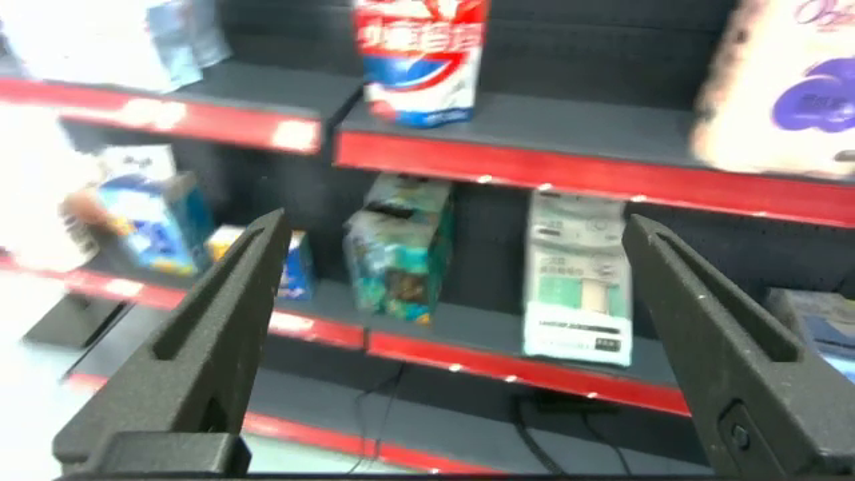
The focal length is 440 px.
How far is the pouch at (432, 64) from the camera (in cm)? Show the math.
True size ≈ 13.5 cm
Endpoints: (364, 64), (478, 64)
Apparent size = 478 − 364 = 114 px
Distance from the camera = focal length × true size / apparent size = 440 × 13.5 / 114 = 52.1 cm
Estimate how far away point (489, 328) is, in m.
0.782
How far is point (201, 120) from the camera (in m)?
0.546
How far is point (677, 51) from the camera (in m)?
0.637
